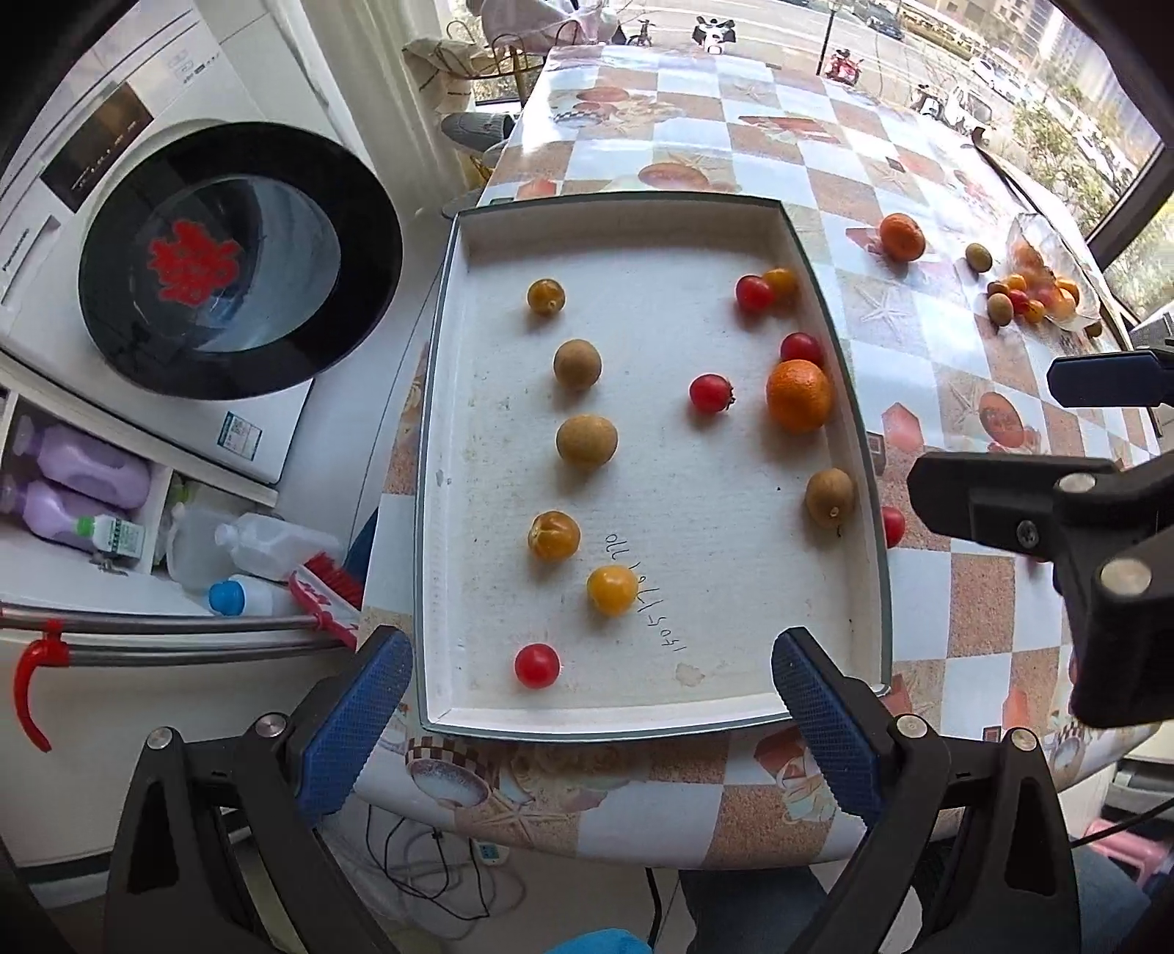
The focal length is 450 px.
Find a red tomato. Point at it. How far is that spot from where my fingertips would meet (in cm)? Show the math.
Where the fingertips would meet: at (590, 619), depth: about 13.1 cm
Red tomato: at (536, 664), depth: about 18.5 cm
Forward = object depth - fingertip depth = 18.5 - 13.1 = 5.4 cm
Right of the fingertips: about -2.4 cm
Down from the fingertips: about 3.5 cm
Distance = sqrt(forward^2 + right^2 + down^2) = sqrt(5.4^2 + (-2.4)^2 + 3.5^2) = 6.9 cm
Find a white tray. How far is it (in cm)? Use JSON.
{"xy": [695, 505], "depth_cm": 21.2}
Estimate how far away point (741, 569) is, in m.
0.20
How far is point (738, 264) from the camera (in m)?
0.25
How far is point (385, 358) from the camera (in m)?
0.89
